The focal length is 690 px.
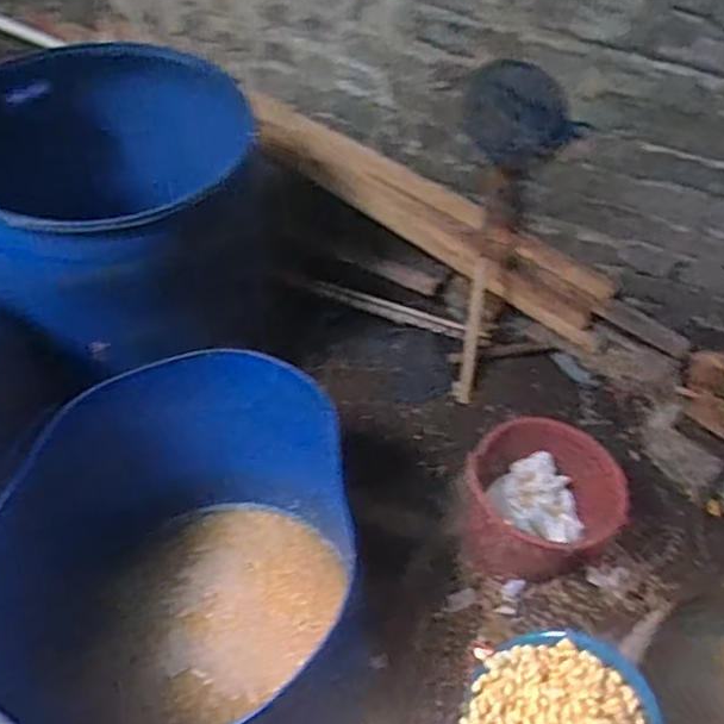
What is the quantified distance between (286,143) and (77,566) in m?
1.15

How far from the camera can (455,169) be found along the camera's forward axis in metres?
1.79

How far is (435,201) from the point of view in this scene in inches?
72.79

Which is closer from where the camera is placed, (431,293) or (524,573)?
(524,573)

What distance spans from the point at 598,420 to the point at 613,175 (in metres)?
0.61

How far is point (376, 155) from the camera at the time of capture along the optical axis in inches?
72.33

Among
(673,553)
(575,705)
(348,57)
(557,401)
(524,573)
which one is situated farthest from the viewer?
(557,401)

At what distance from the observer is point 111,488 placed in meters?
1.44

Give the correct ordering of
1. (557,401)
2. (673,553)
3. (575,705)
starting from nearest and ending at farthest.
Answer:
(575,705) < (673,553) < (557,401)

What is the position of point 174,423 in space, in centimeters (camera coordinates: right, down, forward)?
(-37.8, 12.4, 141.1)

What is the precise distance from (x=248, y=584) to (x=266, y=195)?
0.99 m

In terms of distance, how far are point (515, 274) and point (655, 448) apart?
589mm

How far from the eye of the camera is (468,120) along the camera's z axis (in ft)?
5.63

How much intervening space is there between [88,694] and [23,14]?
1.70 metres

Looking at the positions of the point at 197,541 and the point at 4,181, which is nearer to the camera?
the point at 4,181

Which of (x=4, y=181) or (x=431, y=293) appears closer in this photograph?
(x=4, y=181)

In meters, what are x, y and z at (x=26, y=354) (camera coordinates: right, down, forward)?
(-0.620, -0.014, 1.306)

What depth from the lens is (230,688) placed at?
1331 mm

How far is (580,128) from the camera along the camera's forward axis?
161.7 cm

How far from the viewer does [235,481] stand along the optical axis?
58.27 inches

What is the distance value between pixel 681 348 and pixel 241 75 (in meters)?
1.36

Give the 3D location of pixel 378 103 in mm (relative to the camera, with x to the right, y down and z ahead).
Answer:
(41, -643, 1741)

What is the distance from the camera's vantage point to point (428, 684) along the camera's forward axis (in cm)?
131.1
